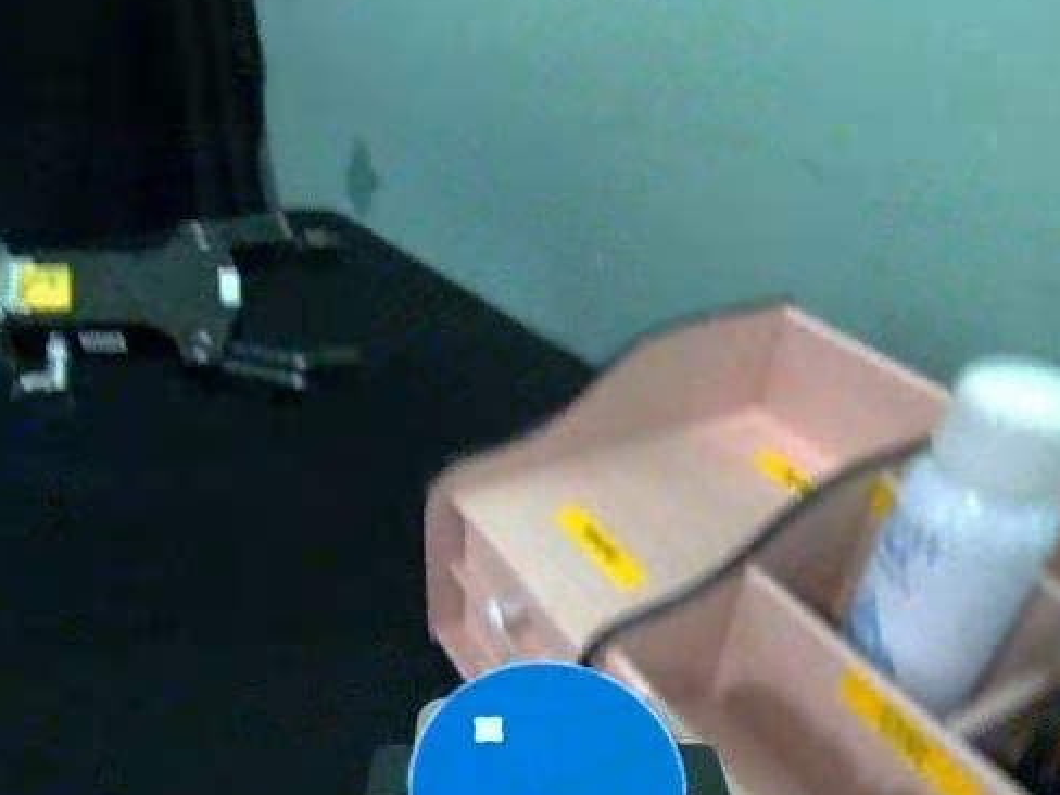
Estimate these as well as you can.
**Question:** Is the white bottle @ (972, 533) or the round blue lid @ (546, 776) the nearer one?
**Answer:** The round blue lid

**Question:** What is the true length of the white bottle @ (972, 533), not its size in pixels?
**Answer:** 10.1 centimeters

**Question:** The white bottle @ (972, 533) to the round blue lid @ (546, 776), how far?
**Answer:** 15.3 centimeters

